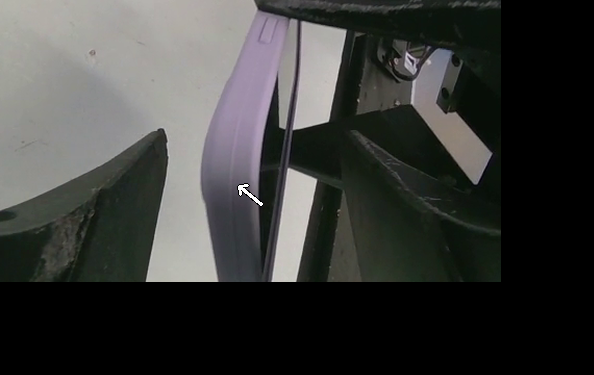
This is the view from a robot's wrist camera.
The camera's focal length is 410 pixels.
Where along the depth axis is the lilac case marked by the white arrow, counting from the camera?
Approx. 9.2 cm
